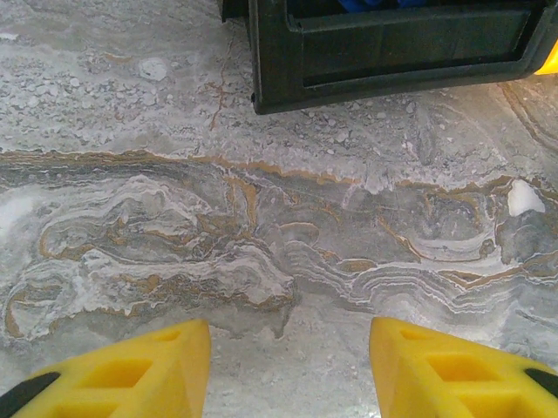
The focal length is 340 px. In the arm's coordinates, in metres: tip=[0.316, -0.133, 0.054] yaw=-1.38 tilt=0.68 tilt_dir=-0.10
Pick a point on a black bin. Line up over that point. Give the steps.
Black bin: at (392, 48)
Where the gripper would land: (264, 320)
Error right in the image ≈ 0.037 m
Error up in the image ≈ 0.093 m
Image right, in the arm's axes = (cos(yaw), sin(yaw)) = (cos(-1.38), sin(-1.38)) = (0.190, -0.982)
Image up, in the arm's axes = (-sin(yaw), cos(yaw)) = (0.982, 0.190)
Move = error right × image right + error up × image up = 0.037 × (0.190, -0.982) + 0.093 × (0.982, 0.190) = (0.098, -0.019) m
Goal = tip + move = (0.316, -0.133) + (0.098, -0.019) = (0.414, -0.152) m
Length of the move = √(0.098² + (-0.019)²) = 0.100 m
Lined up to begin with (within 0.02 m)? 0.100 ≥ 0.02, so no
